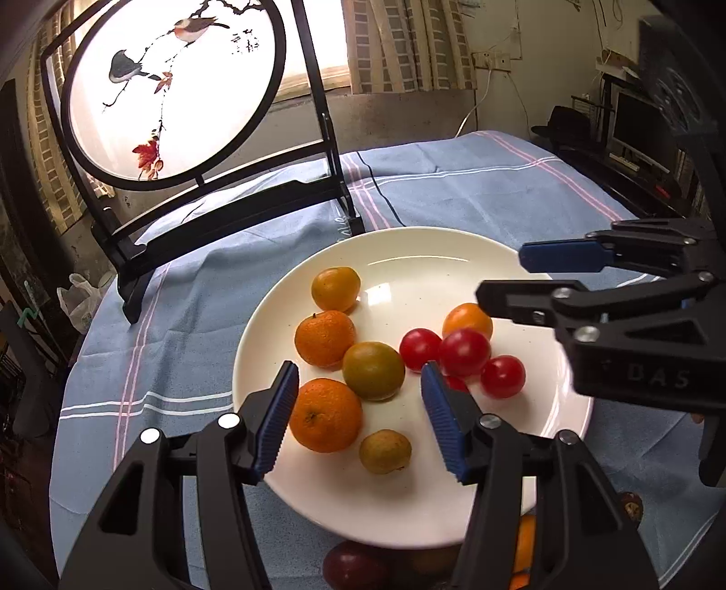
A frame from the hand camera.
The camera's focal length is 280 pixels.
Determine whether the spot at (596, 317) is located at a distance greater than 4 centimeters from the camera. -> yes
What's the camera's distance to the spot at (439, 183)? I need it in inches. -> ~15.6 inches
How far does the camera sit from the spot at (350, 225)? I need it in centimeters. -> ~32.0 centimeters
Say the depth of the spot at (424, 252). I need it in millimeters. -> ~257 millimeters
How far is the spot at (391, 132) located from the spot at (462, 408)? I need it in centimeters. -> ~107.5 centimeters
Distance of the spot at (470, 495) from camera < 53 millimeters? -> no
